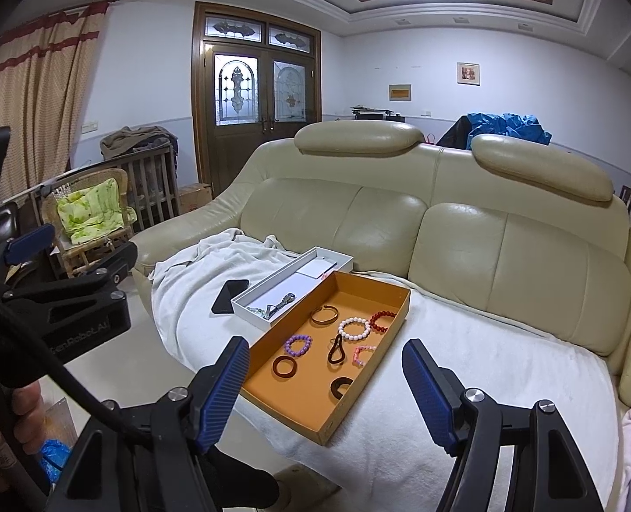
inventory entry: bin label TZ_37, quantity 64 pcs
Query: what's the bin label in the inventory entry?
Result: the bin label is TZ_37.
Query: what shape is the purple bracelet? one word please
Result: round
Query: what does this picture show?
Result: a gripper is facing a cream sofa with a white cloth on its seat, where an orange-brown box of bracelets and bands sits beside a white box and a black phone.
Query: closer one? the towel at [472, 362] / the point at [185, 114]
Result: towel at [472, 362]
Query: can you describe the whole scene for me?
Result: it's a living room with a big cream sofa, and its seat is covered by a white cloth holding two open boxes and a black phone. the orange-brown box has several bracelets and bands in it, and black gripper fingers with blue pads reach in from the front. behind the sofa there are dark wooden double doors with decorative glass, a patterned curtain and a chair with a green cloth on it.
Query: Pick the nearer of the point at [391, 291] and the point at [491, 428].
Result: point at [491, 428]
